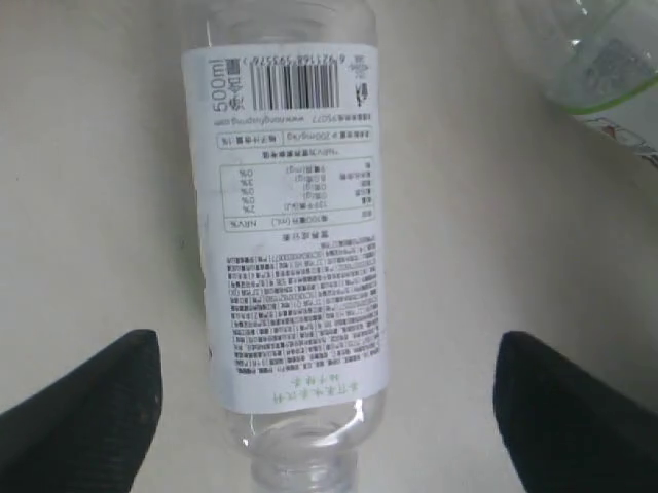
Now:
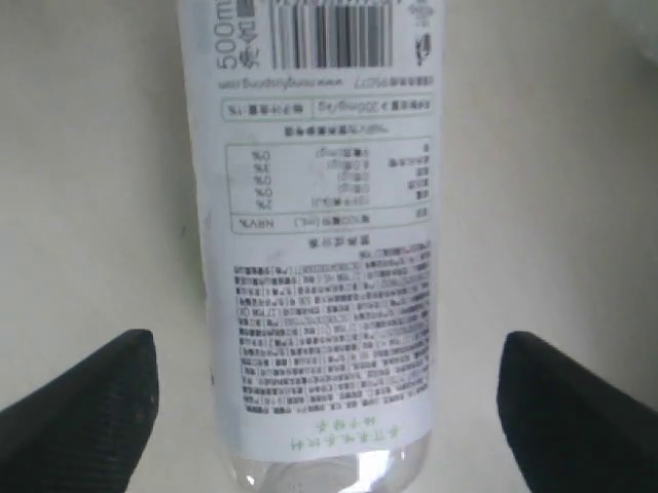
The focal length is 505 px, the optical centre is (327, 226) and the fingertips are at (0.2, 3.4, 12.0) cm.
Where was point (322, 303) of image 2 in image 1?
[294, 283]
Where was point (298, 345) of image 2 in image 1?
[277, 317]
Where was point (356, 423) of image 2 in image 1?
[323, 379]
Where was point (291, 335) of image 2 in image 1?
[271, 309]
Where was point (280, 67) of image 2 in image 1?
[258, 109]
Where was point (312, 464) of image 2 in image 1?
[290, 416]
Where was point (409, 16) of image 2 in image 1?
[350, 71]
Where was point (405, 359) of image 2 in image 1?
[360, 327]
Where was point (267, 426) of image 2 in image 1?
[255, 383]
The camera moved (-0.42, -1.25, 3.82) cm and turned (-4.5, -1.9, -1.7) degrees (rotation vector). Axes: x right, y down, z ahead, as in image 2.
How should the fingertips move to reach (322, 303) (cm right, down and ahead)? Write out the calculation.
In image 1: (294, 283)
Lens distortion: small
Corrected for the turn = (294, 283) rotated by (4.5, 1.9, 1.7) degrees = (310, 242)
Parallax in y = 242 − 303 = -61 px
Pixels from centre = 242 − 226 = 16 px
Depth = (focal length × move down − pixels from centre × move ahead) ÷ parallax = (505 × (-1.25) − 16 × 3.82) ÷ (-61) = (-631.25 − 61.12) ÷ (-61) = -692.37 ÷ (-61) = 11.4 cm
Right of the camera = (x − centre x) × depth ÷ focal length = (322 − 327) × 11.4 ÷ 505 = -0.1 cm
Down from the camera = (y − centre y) × depth ÷ focal length = (303 − 226) × 11.4 ÷ 505 = 1.7 cm
Offset = (right, down, depth) − fingertips = (-0.1, 1.7, 11.4) − (0.2, 3.4, 12.0) = (-0.3, -1.7, -0.6) cm
Would the fingertips close on that exact spot? maybe
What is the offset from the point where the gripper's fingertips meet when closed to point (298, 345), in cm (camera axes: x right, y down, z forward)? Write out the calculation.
In image 1: (277, 317)
Lens distortion: small
Corrected for the turn = (277, 317) rotated by (4.5, 1.9, 1.7) degrees = (292, 275)
Parallax in y = 275 − 345 = -70 px
Pixels from centre = 275 − 226 = 49 px
Depth = (focal length × move down − pixels from centre × move ahead) ÷ parallax = (505 × (-1.25) − 49 × 3.82) ÷ (-70) = (-631.25 − 187.18) ÷ (-70) = -818.43 ÷ (-70) = 11.7 cm
Right of the camera = (x − centre x) × depth ÷ focal length = (298 − 327) × 11.7 ÷ 505 = -0.7 cm
Down from the camera = (y − centre y) × depth ÷ focal length = (345 − 226) × 11.7 ÷ 505 = 2.8 cm
Offset = (right, down, depth) − fingertips = (-0.7, 2.8, 11.7) − (0.2, 3.4, 12.0) = (-0.9, -0.6, -0.3) cm
Would the fingertips close on that exact spot? yes
